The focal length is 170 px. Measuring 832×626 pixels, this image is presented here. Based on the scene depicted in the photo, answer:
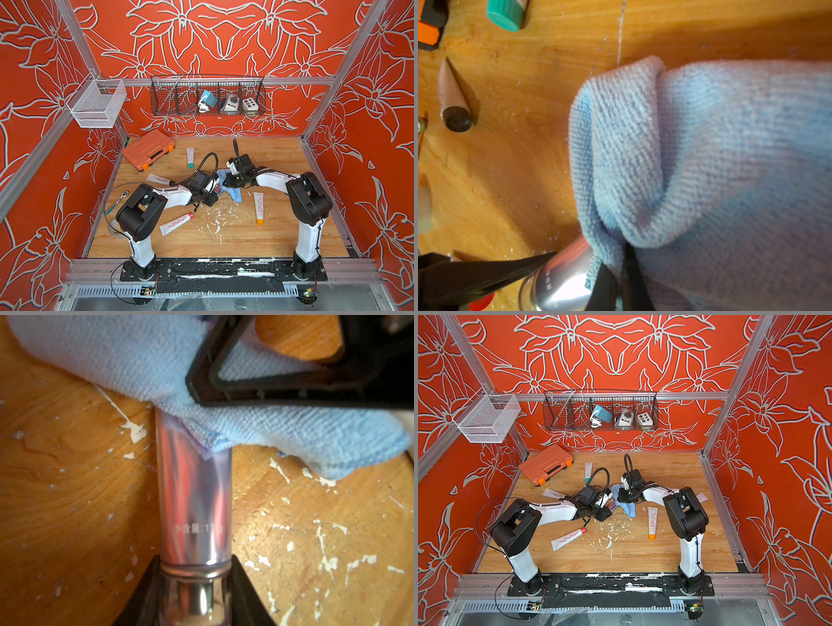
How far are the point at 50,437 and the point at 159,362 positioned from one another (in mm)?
68

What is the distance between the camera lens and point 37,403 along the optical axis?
0.274ft

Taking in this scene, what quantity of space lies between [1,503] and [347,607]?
0.718 ft

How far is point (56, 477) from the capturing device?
0.083 metres

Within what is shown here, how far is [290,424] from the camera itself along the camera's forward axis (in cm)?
7.9

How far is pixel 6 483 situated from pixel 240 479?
0.126 m

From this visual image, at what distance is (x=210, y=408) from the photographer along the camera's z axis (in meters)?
0.082

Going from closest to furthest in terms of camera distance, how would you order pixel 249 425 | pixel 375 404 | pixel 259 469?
pixel 375 404 < pixel 249 425 < pixel 259 469

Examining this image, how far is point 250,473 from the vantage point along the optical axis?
0.120 m

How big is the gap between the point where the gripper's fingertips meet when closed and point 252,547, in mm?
41

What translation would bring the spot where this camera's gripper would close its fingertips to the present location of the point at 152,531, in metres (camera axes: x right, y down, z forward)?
(-0.023, -0.016, 0.001)

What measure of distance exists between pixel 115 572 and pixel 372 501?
19.6 centimetres

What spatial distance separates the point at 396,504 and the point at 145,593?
0.210 m

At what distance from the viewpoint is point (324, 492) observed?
138 millimetres

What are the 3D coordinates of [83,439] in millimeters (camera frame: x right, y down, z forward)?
(-68, -16, 89)

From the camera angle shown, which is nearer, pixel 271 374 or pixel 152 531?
pixel 271 374

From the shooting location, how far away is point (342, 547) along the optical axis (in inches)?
5.45

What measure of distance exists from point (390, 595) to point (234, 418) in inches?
7.21

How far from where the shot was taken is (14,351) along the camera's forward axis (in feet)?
0.269

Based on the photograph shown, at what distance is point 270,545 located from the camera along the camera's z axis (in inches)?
4.69

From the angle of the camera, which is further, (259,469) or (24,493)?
(259,469)

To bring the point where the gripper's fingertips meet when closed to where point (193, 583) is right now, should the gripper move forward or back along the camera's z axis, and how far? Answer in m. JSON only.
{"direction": "back", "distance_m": 0.025}

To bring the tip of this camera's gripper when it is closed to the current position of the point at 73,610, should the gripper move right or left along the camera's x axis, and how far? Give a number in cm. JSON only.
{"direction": "left", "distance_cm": 5.8}

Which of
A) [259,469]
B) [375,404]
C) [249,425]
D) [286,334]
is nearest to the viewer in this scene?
[375,404]

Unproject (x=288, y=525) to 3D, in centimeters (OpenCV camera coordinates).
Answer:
(5.6, 3.6, 12.5)

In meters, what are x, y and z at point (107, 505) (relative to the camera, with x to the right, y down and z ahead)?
(-0.054, 0.018, 0.090)

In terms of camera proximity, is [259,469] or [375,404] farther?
[259,469]
